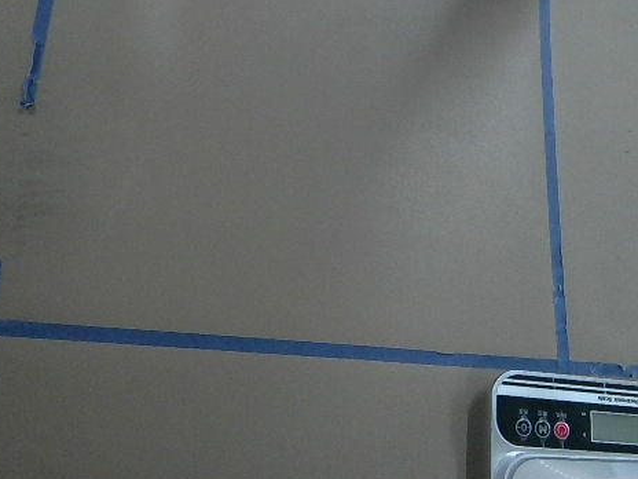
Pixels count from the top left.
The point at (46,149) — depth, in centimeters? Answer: 43.9 cm
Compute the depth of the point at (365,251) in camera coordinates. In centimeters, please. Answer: 46.6 cm
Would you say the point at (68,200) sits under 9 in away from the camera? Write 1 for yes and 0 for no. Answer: 0
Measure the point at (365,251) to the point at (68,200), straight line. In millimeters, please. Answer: 205 mm
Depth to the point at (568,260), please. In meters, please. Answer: 0.499 m
